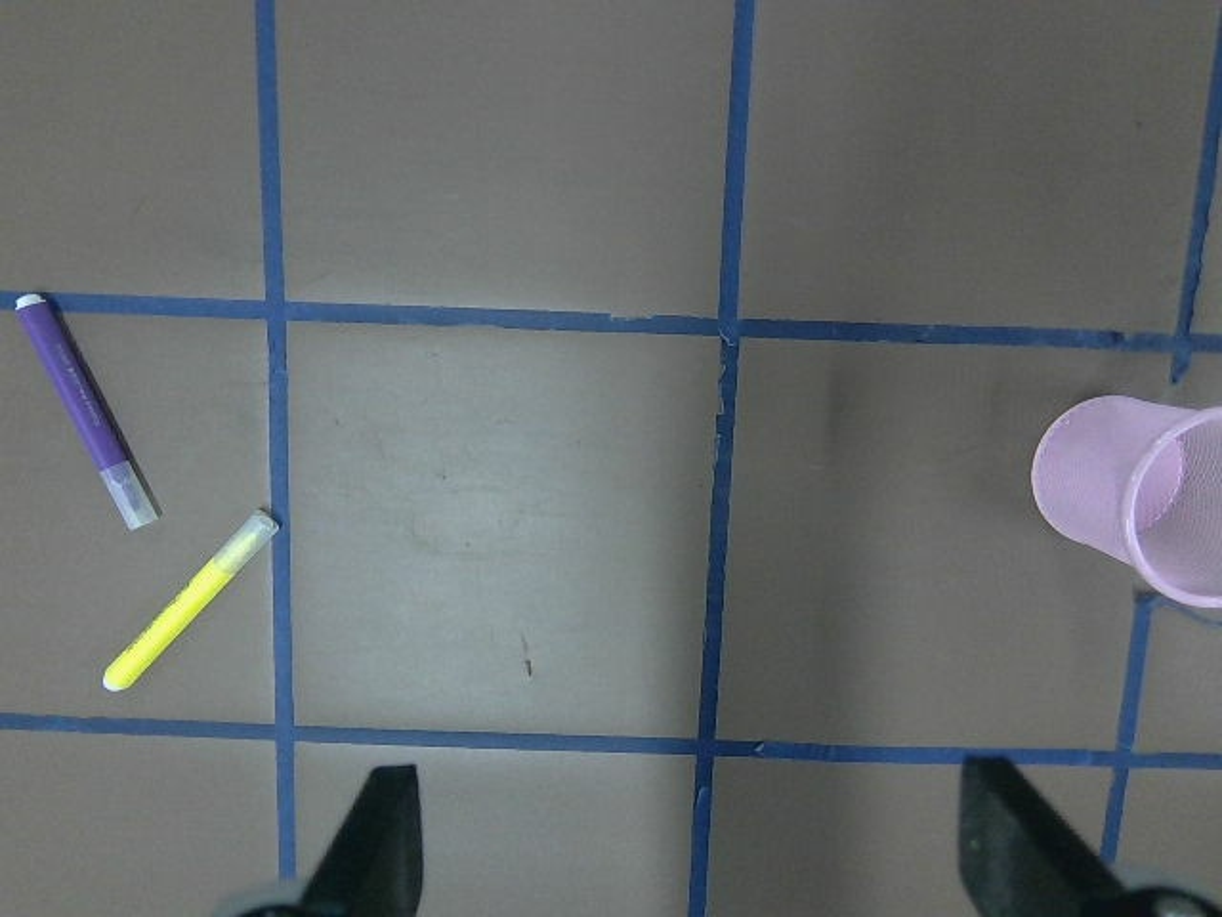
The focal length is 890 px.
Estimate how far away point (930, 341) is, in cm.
47.2
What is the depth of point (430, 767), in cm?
51.3
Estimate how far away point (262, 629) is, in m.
0.50
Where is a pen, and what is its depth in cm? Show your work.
Location: (260, 526)
Opposite edges: (107, 688), (270, 516)
Apparent span = sqrt((270 - 107)**2 + (688 - 516)**2) = 237 px
Actual span ~ 13.7 cm
Distance = focal length * actual span / apparent span = 890 * 13.7 / 237 = 51.4 cm
